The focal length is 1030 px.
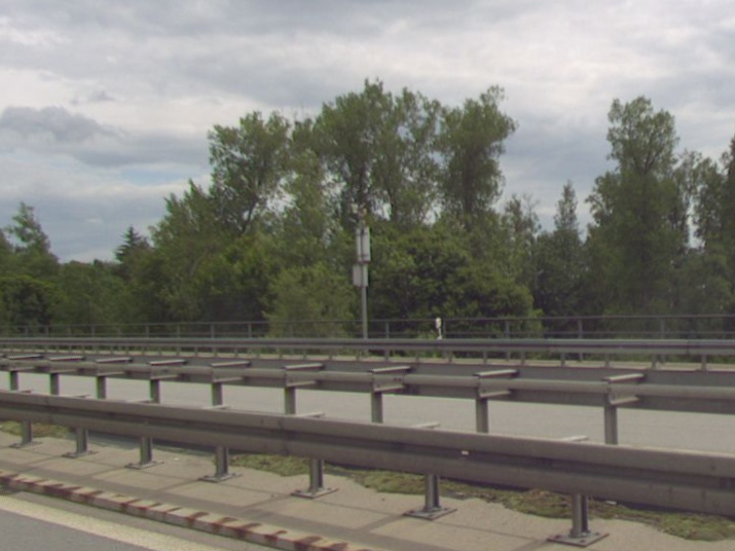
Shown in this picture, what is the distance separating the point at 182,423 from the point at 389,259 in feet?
211

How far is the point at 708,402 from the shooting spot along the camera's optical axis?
7173 millimetres

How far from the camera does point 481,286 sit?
71427mm

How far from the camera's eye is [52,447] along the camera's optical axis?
1156 cm

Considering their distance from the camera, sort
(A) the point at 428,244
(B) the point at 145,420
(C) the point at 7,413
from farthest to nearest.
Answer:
(A) the point at 428,244
(C) the point at 7,413
(B) the point at 145,420

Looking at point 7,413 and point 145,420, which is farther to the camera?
point 7,413

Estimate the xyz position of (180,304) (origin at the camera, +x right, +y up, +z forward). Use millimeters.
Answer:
(-13100, -2100, 77024)

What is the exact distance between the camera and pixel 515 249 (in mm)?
78941

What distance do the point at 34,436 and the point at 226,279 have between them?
65072mm

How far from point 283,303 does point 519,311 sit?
16602mm

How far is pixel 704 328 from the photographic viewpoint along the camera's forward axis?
884 inches

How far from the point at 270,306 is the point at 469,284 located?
45.0 feet

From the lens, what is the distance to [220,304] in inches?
3015

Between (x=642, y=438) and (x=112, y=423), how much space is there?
15.8 ft

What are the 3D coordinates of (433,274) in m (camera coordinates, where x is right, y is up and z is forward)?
(4.99, 0.06, 74.84)

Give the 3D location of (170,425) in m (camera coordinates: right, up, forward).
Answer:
(-1.62, -1.23, 8.99)

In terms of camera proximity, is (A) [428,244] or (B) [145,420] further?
(A) [428,244]

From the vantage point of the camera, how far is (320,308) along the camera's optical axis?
61.6 metres

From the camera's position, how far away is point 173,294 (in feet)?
248

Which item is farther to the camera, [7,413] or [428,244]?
[428,244]

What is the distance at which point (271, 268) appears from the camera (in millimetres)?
74963

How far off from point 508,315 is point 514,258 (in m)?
5.04

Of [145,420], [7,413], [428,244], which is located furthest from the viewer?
[428,244]
